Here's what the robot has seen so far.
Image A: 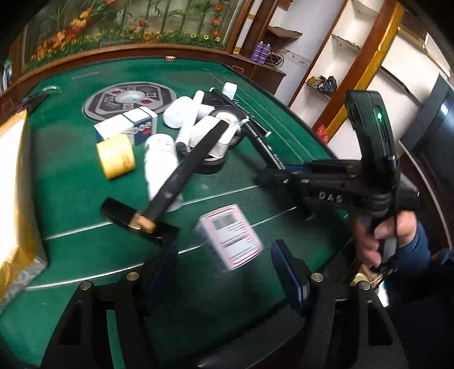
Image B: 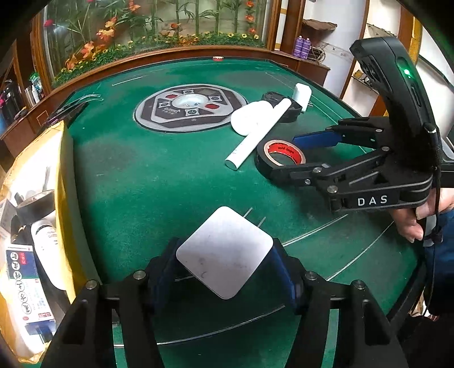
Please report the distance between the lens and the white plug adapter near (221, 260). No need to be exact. 98 millimeters
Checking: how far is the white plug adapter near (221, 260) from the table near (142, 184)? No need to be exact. 112 millimeters
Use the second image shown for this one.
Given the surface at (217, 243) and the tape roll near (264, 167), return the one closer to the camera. the surface at (217, 243)
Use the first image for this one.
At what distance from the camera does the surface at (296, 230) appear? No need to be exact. 200 millimeters
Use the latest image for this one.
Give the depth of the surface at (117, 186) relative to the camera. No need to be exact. 154 millimeters
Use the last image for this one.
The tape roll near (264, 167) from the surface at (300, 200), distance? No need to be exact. 48 millimeters
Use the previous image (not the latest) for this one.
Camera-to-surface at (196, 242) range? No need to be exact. 155 millimeters
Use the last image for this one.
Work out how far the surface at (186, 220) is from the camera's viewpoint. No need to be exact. 140 millimeters
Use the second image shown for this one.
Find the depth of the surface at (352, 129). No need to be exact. 131 millimeters
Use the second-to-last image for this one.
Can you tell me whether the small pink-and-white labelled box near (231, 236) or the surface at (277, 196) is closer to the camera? the small pink-and-white labelled box near (231, 236)
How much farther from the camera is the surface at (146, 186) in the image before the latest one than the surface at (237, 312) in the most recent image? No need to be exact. 72 millimeters
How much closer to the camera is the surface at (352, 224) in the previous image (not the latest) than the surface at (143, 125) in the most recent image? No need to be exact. 68 millimeters
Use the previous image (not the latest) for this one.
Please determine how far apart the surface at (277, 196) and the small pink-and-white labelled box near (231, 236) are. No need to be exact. 117 millimeters
